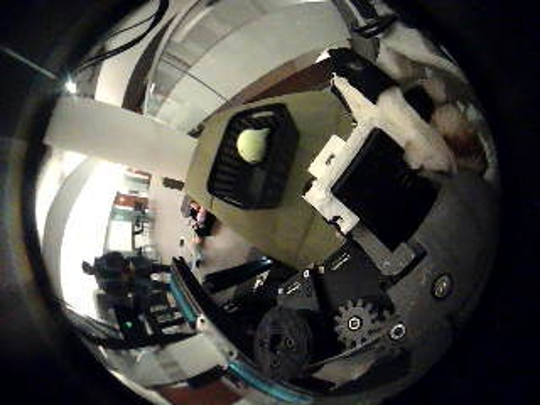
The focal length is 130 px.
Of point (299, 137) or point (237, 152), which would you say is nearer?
point (299, 137)

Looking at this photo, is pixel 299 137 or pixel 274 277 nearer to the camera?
pixel 299 137

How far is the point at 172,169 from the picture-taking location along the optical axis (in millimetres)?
1187

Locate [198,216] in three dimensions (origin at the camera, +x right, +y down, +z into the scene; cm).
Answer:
(-79.5, 20.1, 132.1)

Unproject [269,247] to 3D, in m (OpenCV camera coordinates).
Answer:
(0.001, 0.189, 0.481)

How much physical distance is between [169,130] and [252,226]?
52.23 inches

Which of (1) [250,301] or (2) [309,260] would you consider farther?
(1) [250,301]

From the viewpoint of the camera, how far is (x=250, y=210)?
36.2cm

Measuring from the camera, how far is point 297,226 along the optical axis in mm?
427

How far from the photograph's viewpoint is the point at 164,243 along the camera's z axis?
3.00 m

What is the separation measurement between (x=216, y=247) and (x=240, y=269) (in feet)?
3.83

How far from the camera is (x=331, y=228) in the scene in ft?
1.20

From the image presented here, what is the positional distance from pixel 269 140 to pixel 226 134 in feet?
0.63

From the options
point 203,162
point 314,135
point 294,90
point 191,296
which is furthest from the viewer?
point 294,90

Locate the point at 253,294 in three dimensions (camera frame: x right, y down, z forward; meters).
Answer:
(-0.079, 0.508, 0.578)

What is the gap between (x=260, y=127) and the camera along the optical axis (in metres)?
0.55

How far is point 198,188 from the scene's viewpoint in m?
0.89

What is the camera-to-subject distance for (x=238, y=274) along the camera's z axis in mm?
387

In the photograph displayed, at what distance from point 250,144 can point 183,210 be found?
1.83 meters

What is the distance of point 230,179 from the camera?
1.961 feet

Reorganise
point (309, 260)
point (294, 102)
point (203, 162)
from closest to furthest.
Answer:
point (309, 260) → point (294, 102) → point (203, 162)

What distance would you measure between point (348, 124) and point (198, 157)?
42.28 inches

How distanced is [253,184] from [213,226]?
3.902 ft
